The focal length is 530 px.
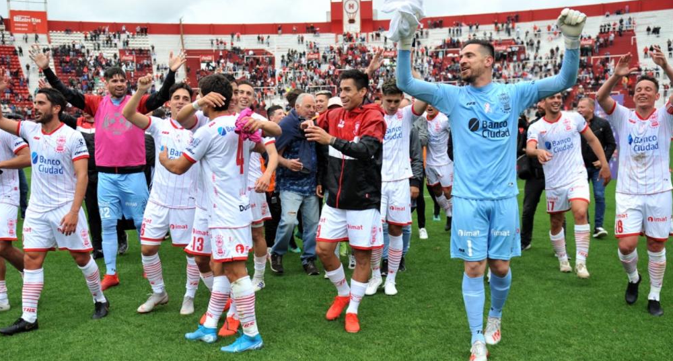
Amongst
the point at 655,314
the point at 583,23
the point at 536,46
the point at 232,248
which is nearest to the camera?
the point at 583,23

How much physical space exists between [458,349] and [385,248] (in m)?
2.67

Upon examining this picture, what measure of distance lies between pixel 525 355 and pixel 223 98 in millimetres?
3096

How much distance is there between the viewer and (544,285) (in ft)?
19.9

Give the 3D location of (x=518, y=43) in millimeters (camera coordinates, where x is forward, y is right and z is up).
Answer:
(51135, 17450, 13169)

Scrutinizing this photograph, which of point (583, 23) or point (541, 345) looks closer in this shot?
point (583, 23)

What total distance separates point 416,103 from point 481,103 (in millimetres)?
1437

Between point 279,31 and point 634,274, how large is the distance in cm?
5403

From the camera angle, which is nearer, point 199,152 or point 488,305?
point 199,152

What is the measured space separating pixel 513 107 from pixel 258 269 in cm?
339

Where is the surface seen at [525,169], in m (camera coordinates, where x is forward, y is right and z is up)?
(7.45, 2.65, 0.16)

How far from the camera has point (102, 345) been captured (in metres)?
4.38

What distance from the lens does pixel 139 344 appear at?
4.38 meters

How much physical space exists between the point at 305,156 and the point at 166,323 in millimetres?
2666

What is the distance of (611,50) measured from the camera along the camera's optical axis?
4859 cm

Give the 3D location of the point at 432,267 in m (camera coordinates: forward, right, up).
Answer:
(7.00, 1.27, -1.15)

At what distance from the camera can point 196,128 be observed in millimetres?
5163

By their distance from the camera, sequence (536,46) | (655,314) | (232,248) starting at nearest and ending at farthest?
(232,248) → (655,314) → (536,46)

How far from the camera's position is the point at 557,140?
258 inches

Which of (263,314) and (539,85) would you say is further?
(263,314)

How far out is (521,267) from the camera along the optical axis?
684cm

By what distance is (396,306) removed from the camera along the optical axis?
5.40 metres

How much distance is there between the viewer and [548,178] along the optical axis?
6.69 metres
